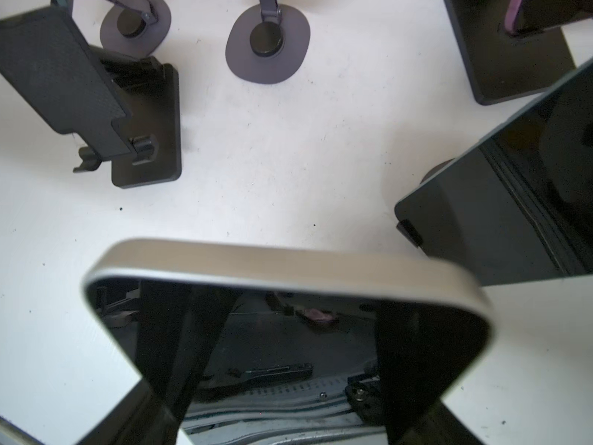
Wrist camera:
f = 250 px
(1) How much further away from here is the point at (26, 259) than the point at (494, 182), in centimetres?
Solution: approx. 11.6 centimetres
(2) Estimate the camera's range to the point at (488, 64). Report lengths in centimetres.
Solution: approx. 21.0 centimetres
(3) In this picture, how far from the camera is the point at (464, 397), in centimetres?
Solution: approx. 19.2 centimetres
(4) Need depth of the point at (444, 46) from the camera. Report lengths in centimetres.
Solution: approx. 22.4 centimetres
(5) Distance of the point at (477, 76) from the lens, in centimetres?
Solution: approx. 21.0 centimetres
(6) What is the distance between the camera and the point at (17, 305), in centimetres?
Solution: approx. 23.8 centimetres
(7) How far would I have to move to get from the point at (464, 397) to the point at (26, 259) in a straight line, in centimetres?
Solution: approx. 41.3 centimetres
